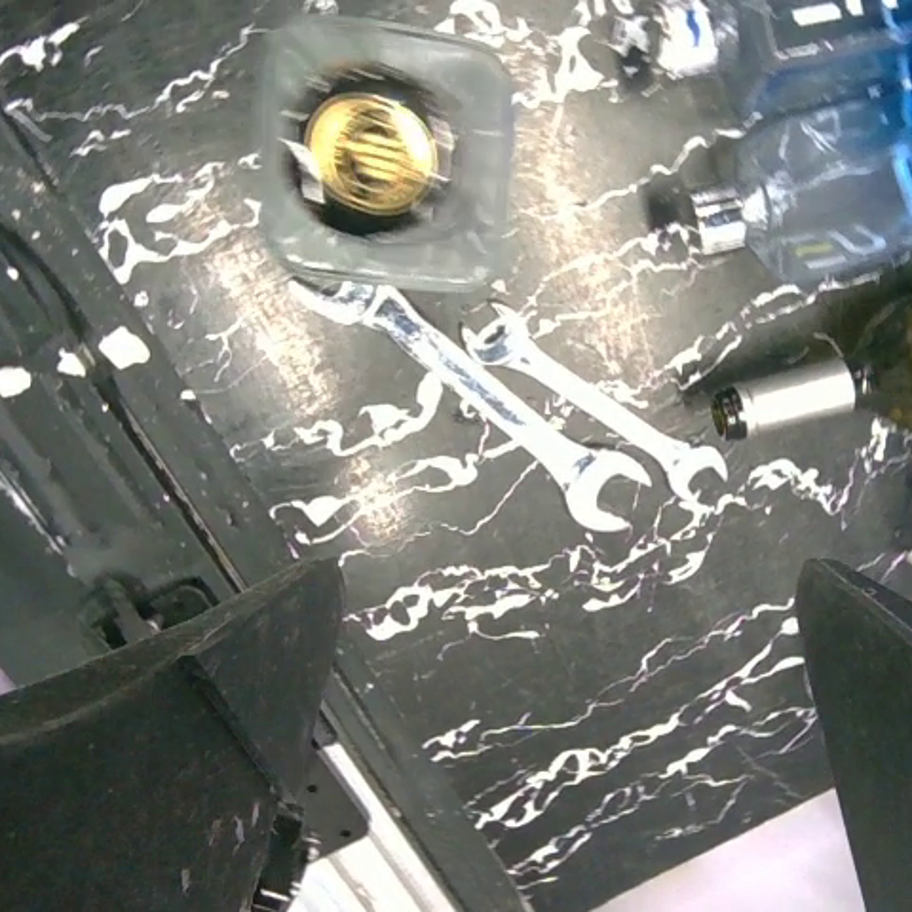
Which way, and how far, should the hand shift sideways to be centered on the blue bottle near (798, 52)? Answer in a sentence. Measured sideways from the fingers, the position of the blue bottle near (798, 52) is 10 cm right.
